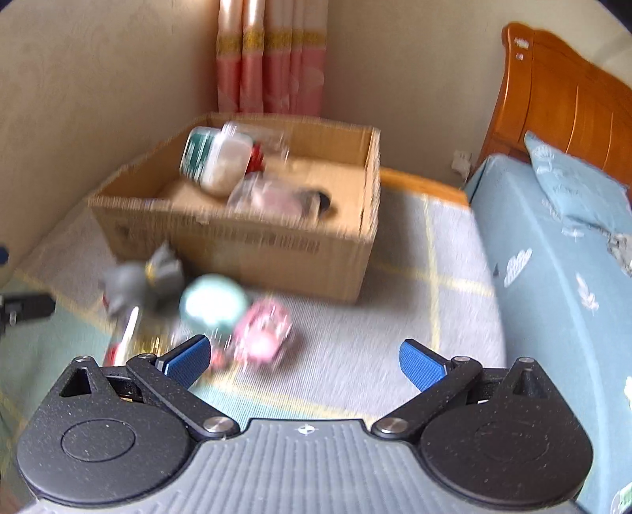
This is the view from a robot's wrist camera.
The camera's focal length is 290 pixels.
I'd like the distance from the camera to pixel (472, 57). Round it.
approx. 82 cm

I'd like the distance from the camera to pixel (54, 216). Round it.
approx. 31 cm

I'd like the distance from the camera to pixel (365, 306). Round it.
approx. 25 cm

I'd like the distance from the camera to pixel (264, 258). Round it.
approx. 22 cm

